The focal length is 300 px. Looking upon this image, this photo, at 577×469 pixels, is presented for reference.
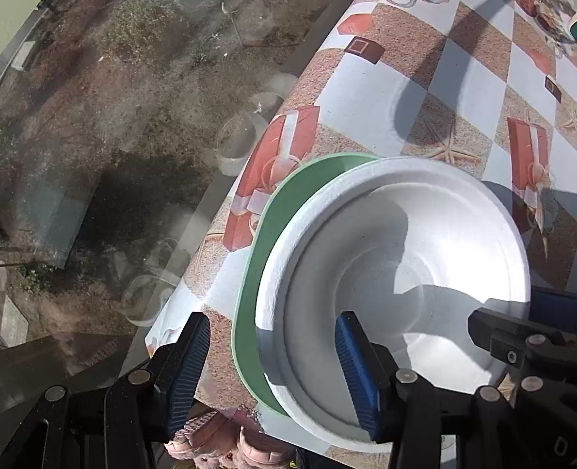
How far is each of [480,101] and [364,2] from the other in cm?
12.6

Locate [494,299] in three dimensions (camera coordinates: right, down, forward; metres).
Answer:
(0.110, 0.033, 0.128)

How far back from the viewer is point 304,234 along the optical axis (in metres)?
0.123

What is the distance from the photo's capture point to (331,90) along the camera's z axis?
0.604ft

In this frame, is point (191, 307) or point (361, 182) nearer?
point (361, 182)

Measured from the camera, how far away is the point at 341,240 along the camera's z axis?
0.473 ft

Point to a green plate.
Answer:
(274, 223)

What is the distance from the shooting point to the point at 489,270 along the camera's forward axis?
13.1 centimetres

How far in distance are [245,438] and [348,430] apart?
0.482 meters

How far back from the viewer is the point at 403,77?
18.3 cm

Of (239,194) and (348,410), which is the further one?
(239,194)

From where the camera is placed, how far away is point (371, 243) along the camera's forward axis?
0.155 m

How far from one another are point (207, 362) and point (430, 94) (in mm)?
242

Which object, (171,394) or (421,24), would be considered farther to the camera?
(421,24)

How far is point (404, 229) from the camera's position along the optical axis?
15.0 centimetres

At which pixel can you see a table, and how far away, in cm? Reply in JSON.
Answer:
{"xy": [463, 73], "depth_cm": 18.3}

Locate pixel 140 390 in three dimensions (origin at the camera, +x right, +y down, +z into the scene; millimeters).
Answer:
(-41, 44, 68)

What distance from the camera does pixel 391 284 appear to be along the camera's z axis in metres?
0.159

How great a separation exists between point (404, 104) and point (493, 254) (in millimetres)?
117
